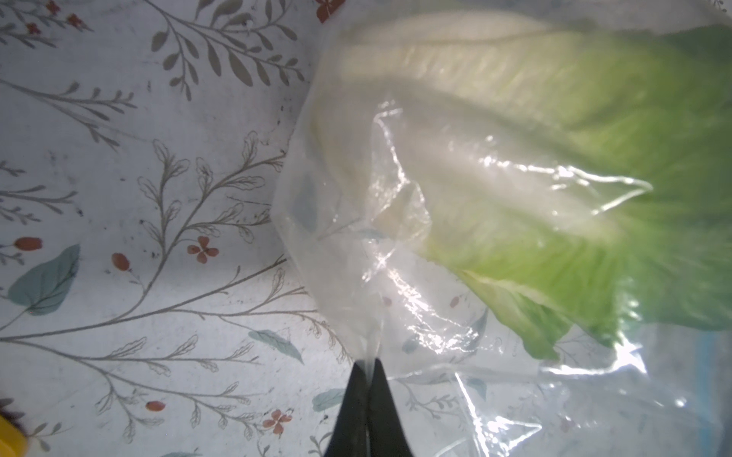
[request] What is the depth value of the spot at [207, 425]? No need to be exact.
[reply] 14 cm
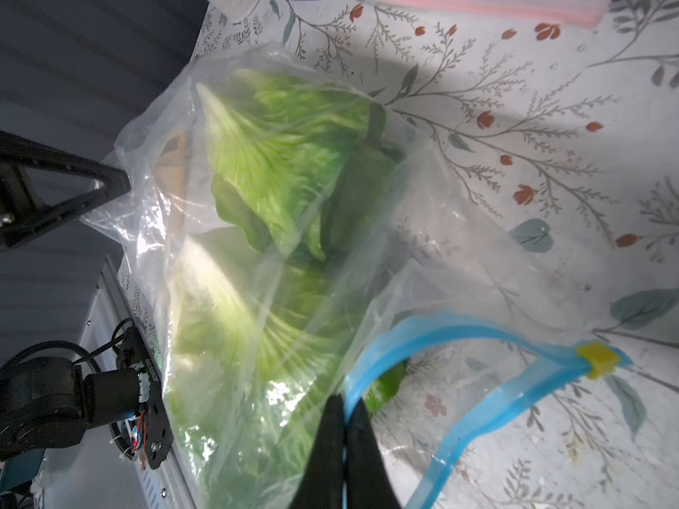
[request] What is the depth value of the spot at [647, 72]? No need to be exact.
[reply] 14 cm
